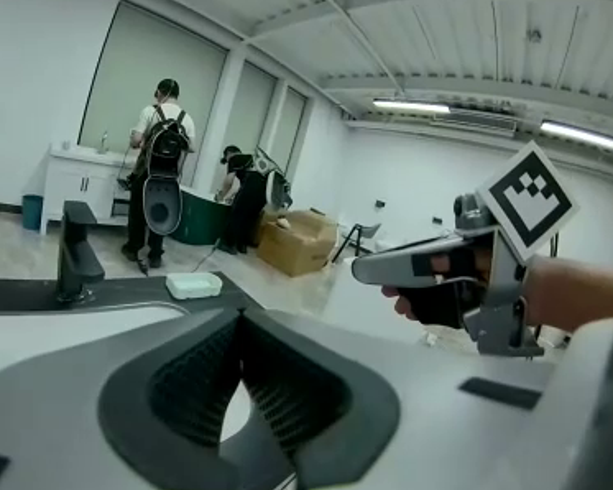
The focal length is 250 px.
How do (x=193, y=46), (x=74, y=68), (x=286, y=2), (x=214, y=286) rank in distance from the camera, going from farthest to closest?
(x=193, y=46)
(x=286, y=2)
(x=74, y=68)
(x=214, y=286)

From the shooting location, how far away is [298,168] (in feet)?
14.23

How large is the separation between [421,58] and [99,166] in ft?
12.43

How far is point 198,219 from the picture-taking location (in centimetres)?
256.8

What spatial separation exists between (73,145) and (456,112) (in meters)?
5.04

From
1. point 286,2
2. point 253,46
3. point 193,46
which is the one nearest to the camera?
point 286,2

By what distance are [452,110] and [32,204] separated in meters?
5.17

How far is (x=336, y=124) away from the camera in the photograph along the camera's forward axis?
4722 millimetres

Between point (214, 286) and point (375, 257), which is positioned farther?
point (214, 286)

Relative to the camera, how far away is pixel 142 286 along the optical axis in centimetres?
46.8

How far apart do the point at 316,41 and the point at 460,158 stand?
122.50 inches

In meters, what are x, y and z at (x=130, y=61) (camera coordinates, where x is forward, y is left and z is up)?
(1.736, 1.826, 1.965)

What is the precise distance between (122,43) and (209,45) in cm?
115.7

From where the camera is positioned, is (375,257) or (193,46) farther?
(193,46)

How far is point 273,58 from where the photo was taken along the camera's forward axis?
305.4 cm

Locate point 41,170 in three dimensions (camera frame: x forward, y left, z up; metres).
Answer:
(1.446, 2.527, 0.609)

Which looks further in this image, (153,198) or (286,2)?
(286,2)

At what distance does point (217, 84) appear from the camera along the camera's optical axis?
268.7cm

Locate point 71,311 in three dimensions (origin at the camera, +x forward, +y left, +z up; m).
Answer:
(0.310, 0.388, -0.141)

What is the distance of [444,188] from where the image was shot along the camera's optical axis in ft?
13.96

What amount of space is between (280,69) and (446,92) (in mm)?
2412

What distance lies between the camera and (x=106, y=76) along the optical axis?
1616 mm

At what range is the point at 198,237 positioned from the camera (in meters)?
2.67
